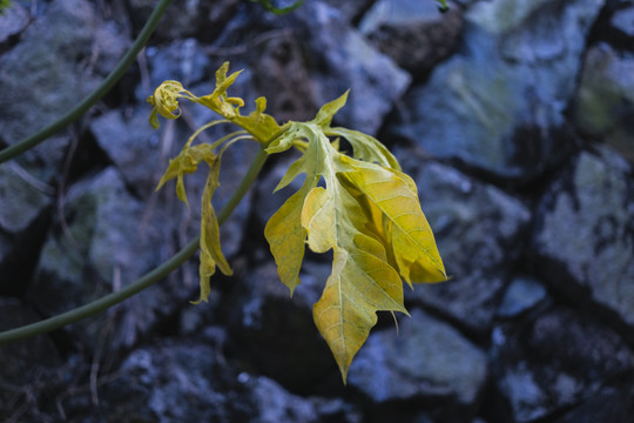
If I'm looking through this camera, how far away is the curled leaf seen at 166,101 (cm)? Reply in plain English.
It's roughly 68 cm from the lens.
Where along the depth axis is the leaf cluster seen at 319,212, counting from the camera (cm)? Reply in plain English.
Around 61 cm.
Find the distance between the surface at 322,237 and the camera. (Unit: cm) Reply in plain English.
Somewhere near 59 cm.
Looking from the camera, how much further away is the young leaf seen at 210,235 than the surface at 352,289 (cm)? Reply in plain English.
The young leaf seen at 210,235 sits 17 cm further back.
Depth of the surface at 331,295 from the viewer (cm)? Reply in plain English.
Around 57 cm.
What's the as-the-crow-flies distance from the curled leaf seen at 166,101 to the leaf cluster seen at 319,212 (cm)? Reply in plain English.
Just about 18 cm.
